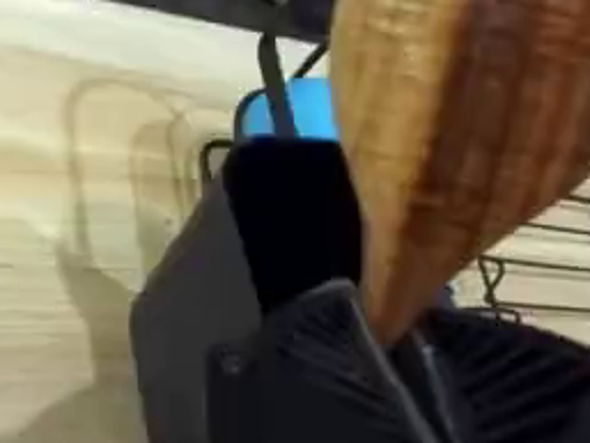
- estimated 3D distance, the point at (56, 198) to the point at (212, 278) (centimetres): 13.7
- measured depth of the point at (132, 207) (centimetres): 37.2
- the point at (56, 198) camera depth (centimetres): 35.0
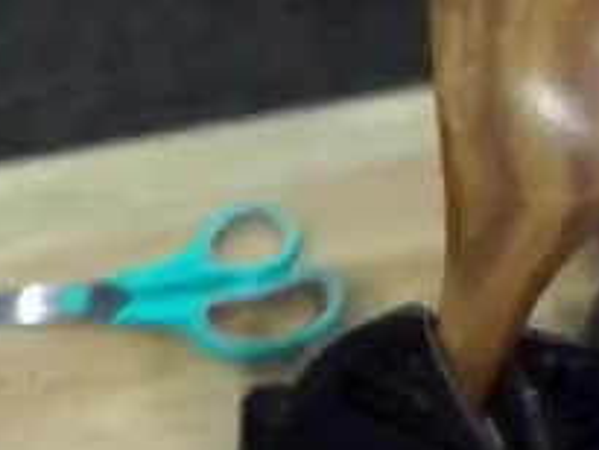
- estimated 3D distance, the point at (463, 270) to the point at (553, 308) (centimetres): 34.5
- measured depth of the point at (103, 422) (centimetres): 44.6
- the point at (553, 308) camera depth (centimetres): 51.6
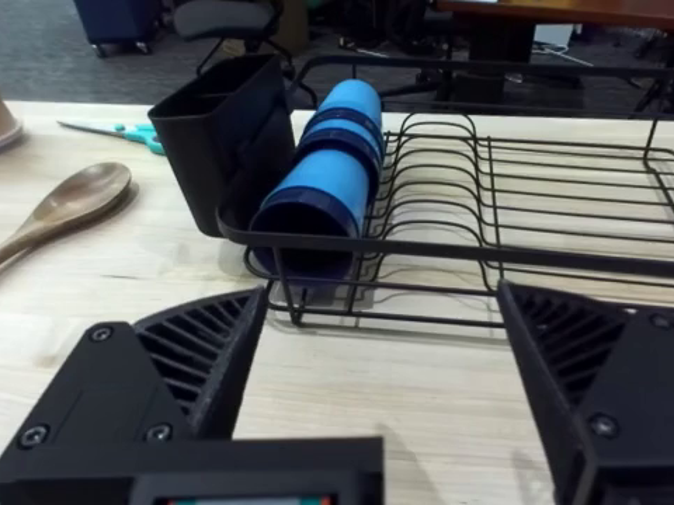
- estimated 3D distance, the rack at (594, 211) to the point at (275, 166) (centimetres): 29.6
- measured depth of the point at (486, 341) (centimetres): 35.6
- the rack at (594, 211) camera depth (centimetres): 46.4
